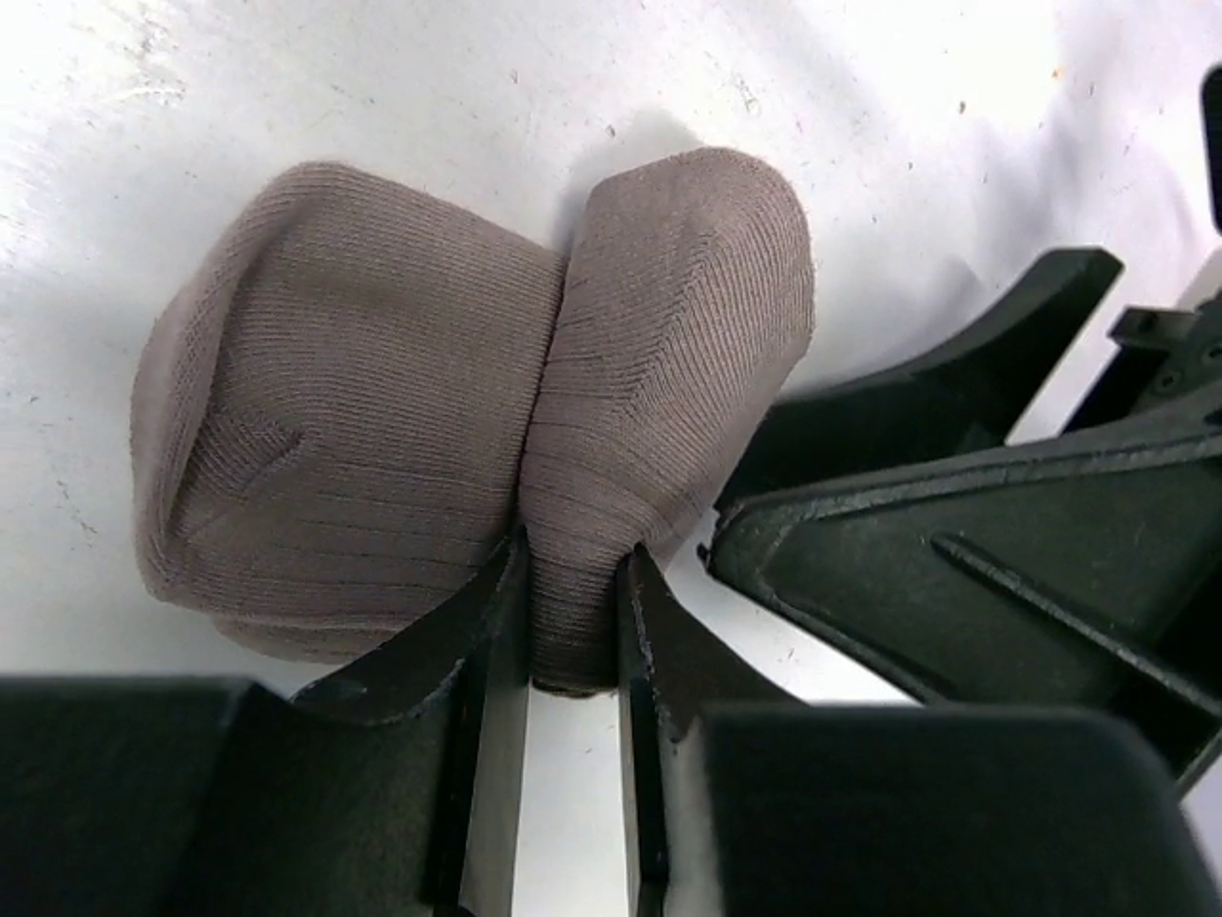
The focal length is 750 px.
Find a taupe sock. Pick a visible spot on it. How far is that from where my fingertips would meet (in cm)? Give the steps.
Where the fingertips would meet: at (578, 552), depth ~ 14.9 cm
Taupe sock: at (690, 285), depth ~ 12.5 cm
Ahead = object depth - fingertip depth = 12.5 - 14.9 = -2.4 cm
Right of the fingertips ~ 2.0 cm
Down from the fingertips ~ -4.7 cm
Straight-line distance = sqrt(ahead**2 + right**2 + down**2) = sqrt((-2.4)**2 + 2.0**2 + (-4.7)**2) = 5.6 cm
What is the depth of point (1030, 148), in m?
0.219
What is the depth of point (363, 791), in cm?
3.5
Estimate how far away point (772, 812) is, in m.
0.030
